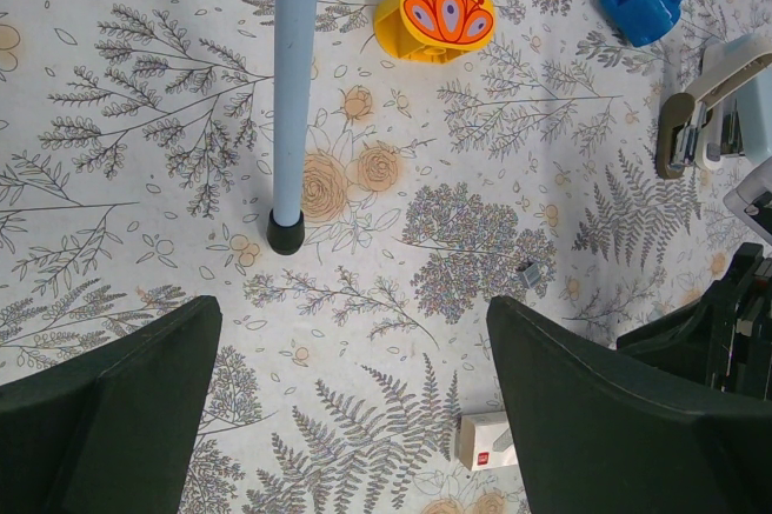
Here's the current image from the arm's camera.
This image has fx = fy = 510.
1. The distance from the gripper fingertips to the stapler located at column 719, row 119 is what?
402 mm
2. Is the yellow toy less than 100 mm from where the fingers end? True or false?
false
